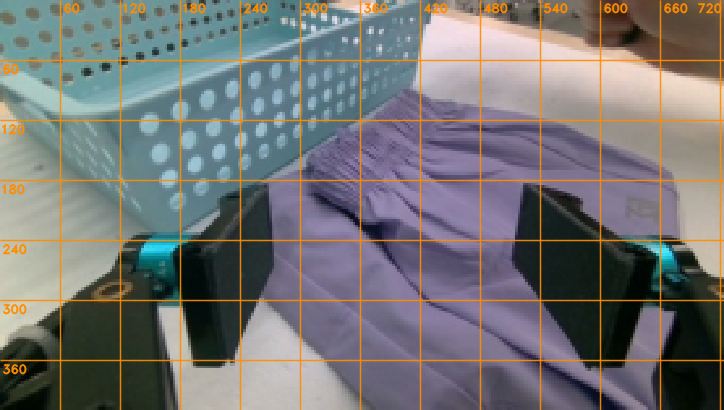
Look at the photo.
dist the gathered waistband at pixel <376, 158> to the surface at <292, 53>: 0.075 m
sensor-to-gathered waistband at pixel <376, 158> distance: 0.223 m
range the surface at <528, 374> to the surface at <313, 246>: 0.105 m
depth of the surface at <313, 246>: 0.182 m
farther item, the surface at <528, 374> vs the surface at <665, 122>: the surface at <665, 122>
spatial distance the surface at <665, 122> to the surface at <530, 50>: 0.188 m
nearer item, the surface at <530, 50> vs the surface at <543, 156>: the surface at <543, 156>
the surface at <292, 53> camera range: 0.205 m
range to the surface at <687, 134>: 0.324 m
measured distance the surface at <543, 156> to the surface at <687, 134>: 0.182 m
